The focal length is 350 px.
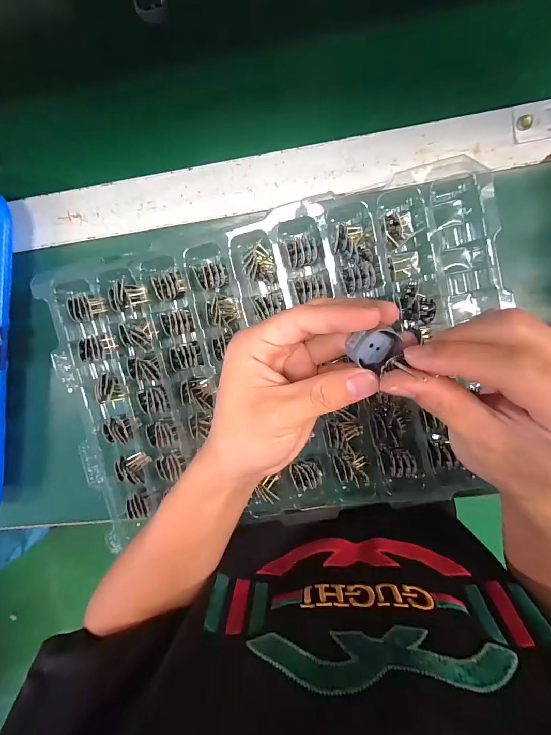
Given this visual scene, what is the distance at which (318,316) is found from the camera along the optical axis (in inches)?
6.99

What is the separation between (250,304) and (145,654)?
0.880ft

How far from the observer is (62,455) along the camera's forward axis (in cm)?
39.2

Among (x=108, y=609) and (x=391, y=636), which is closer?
(x=391, y=636)

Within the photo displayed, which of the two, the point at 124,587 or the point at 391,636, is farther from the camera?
the point at 124,587

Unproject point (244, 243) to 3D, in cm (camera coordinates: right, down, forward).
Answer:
(-2.8, -11.4, 31.0)

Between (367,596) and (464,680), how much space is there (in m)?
0.072

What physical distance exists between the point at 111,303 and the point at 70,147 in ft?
0.852

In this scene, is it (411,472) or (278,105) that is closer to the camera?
(411,472)

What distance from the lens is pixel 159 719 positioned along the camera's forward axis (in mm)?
217

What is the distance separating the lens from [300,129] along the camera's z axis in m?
0.544

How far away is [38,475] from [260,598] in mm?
286

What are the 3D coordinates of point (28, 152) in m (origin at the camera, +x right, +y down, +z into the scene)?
(-0.284, -0.249, 0.389)

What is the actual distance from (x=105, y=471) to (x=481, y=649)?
1.093 ft

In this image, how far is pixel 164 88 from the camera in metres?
0.483

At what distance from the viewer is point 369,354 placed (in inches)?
7.15

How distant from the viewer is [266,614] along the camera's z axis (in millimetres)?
264

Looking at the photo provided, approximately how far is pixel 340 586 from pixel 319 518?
61 millimetres

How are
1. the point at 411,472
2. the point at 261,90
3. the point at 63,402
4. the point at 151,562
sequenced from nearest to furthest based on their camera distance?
the point at 151,562
the point at 411,472
the point at 63,402
the point at 261,90

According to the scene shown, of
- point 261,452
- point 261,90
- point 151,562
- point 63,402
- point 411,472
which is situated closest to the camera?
point 261,452

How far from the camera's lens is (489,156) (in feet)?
0.939

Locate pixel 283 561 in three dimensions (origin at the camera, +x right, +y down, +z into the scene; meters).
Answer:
(0.007, 0.168, 0.314)

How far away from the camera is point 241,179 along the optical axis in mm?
316
